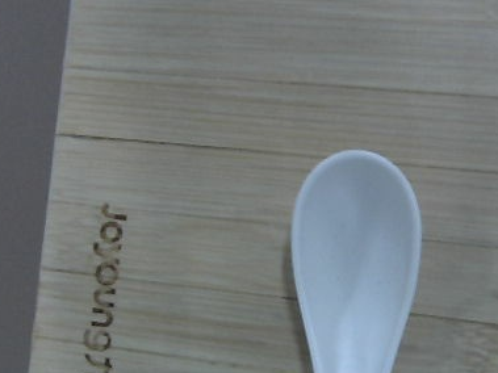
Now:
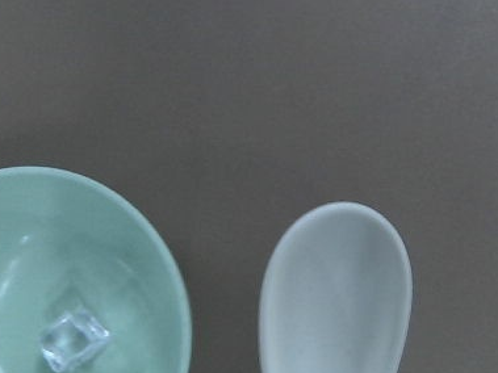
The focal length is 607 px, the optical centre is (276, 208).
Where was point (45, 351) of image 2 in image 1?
out of view
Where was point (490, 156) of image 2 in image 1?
out of view
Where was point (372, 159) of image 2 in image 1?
out of view
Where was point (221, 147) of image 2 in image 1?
out of view
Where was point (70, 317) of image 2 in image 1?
out of view
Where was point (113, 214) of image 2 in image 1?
out of view
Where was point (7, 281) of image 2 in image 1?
out of view
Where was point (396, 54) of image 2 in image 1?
out of view
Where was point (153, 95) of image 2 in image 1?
out of view
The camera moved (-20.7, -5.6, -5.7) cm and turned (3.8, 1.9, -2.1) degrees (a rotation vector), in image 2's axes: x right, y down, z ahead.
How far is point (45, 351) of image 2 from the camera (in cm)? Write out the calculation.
Match in image 1: out of view, so can't triangulate
Depth ≈ 28.2 cm
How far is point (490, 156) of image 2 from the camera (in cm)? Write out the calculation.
Match in image 1: out of view, so can't triangulate
Depth ≈ 27.8 cm
